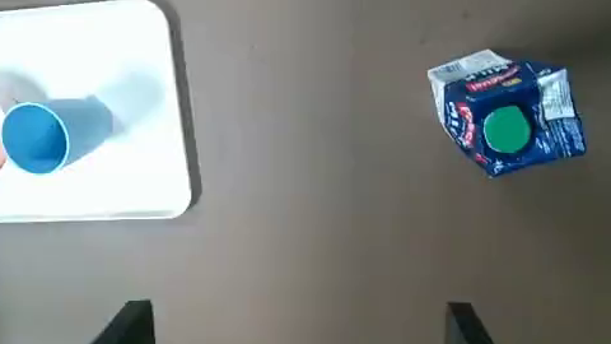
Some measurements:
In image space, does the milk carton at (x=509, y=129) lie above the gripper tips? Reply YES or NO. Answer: YES
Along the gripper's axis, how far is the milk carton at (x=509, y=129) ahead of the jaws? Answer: Around 214 millimetres
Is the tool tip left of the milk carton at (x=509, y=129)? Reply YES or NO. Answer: YES
